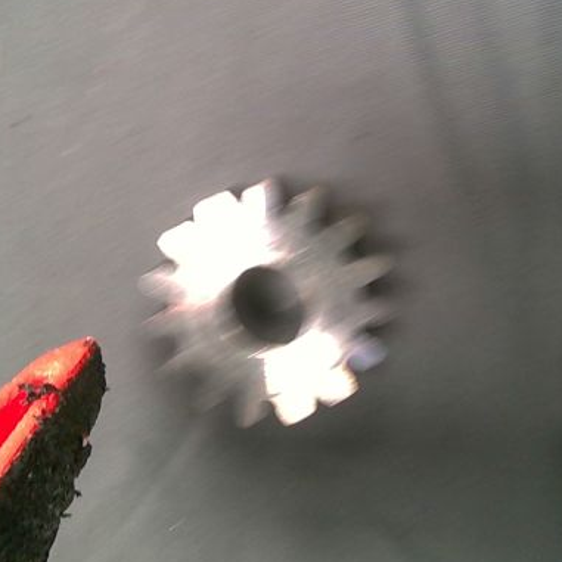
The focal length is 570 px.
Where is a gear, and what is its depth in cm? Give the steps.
Position in the image: (270, 311)
Edge pixels: (219, 194), (318, 400)
Size in pixels = √((318 − 219)² + (400 − 194)²) = 229 px
Physical size ≈ 4.7 cm
Distance from the camera = focal length × physical size / size in pixels = 570 × 4.7 / 229 = 11.7 cm
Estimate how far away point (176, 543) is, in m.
0.133
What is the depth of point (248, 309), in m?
0.113
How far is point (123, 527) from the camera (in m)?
0.133
